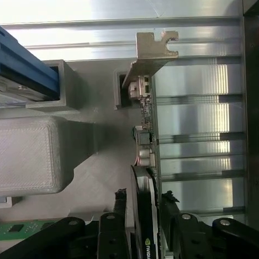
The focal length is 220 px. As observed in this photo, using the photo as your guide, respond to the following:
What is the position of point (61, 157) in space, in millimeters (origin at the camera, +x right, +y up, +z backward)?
(-24, -10, -77)

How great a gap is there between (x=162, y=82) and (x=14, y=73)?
147 mm

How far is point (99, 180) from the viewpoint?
218 millimetres

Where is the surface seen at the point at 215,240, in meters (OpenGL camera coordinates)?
(0.037, -0.048, -0.092)

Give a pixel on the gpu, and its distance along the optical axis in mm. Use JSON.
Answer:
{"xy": [145, 163], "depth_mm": 149}

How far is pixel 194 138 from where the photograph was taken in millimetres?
223

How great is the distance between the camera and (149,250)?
14.2 cm

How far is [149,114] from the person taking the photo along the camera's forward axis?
14.2cm

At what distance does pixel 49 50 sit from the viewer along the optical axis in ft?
0.729

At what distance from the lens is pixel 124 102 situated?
0.192 metres

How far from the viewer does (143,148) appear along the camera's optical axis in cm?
14.7

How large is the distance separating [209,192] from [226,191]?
1.8 centimetres

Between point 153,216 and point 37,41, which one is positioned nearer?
point 153,216

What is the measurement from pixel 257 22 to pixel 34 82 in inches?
8.07

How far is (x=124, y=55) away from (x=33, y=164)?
17.3 cm

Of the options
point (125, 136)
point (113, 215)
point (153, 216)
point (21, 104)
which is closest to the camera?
point (113, 215)

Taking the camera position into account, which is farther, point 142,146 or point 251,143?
point 251,143

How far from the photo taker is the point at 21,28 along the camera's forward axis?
0.222 meters
